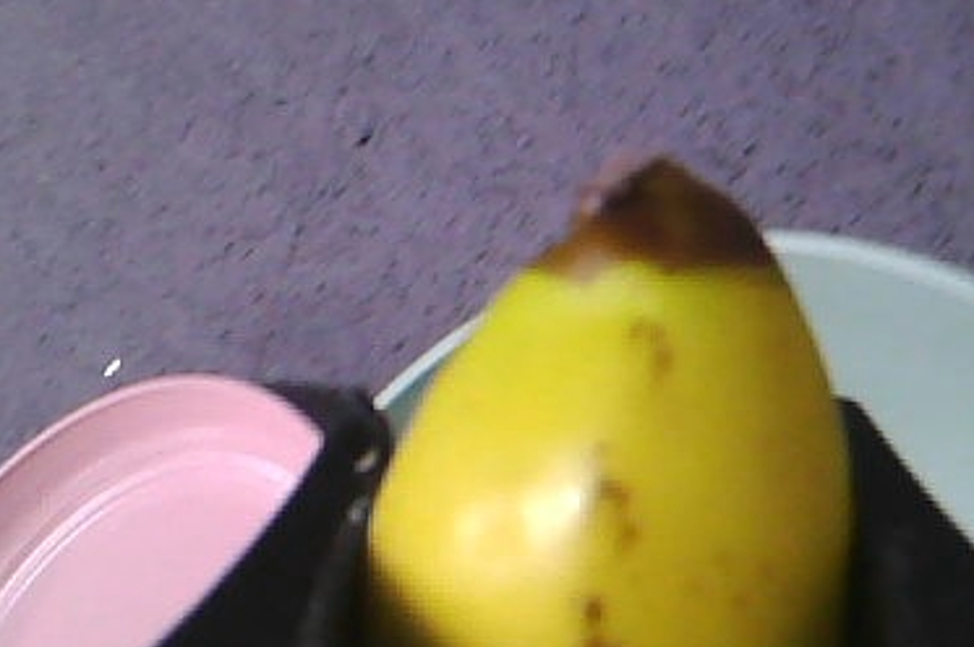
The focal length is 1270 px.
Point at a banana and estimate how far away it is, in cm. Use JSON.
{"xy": [609, 530], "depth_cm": 7.7}
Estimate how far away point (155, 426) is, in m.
0.403
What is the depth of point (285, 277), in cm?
44.0
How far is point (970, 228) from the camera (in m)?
0.324
